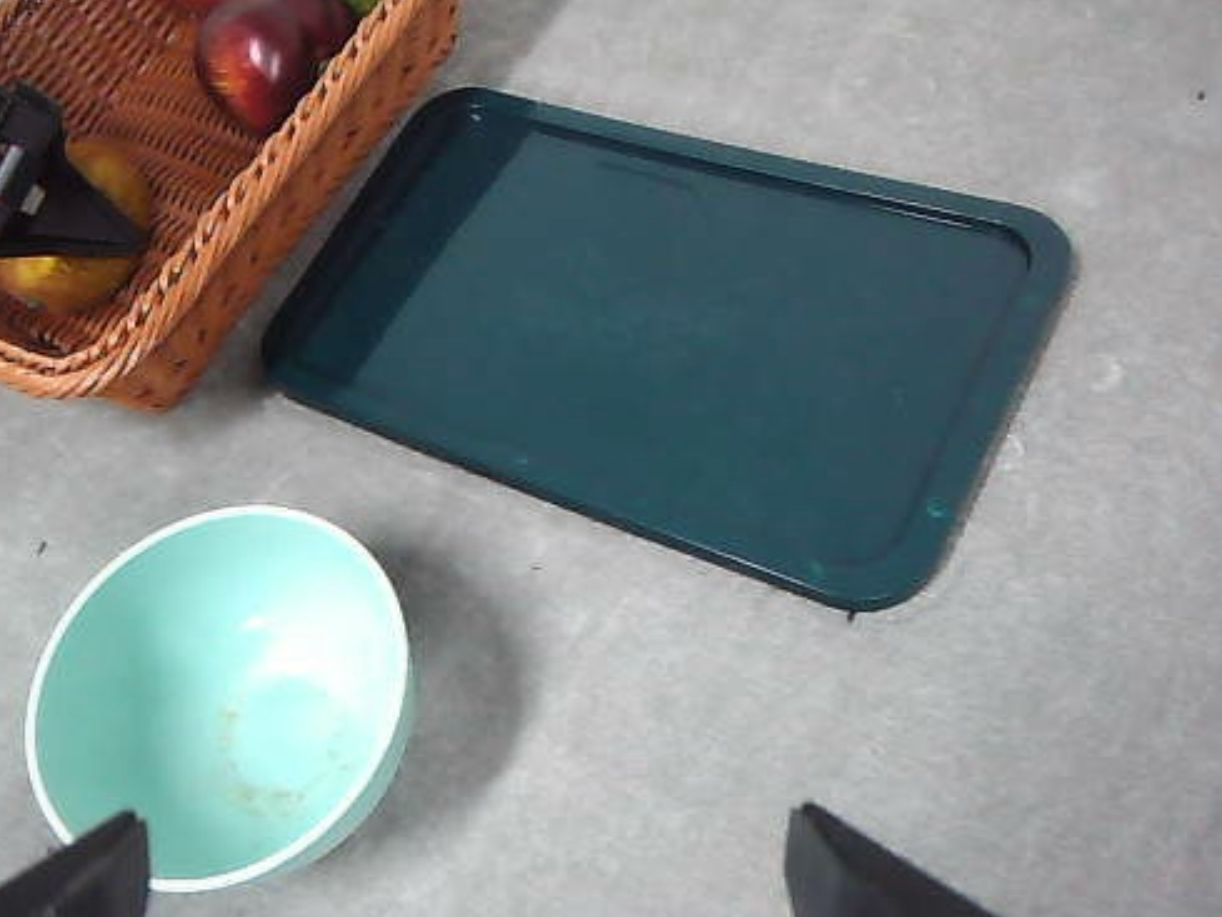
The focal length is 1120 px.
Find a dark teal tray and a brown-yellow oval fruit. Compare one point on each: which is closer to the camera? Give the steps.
Dark teal tray: pixel (755, 358), depth ≈ 39.9 cm
Brown-yellow oval fruit: pixel (51, 283), depth ≈ 46.0 cm
Compare the depths: 39.9 < 46.0
Closer: dark teal tray
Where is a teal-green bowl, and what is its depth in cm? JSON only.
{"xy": [223, 690], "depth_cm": 39.2}
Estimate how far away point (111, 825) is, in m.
0.115
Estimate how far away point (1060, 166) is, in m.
0.408
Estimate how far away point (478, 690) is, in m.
0.374
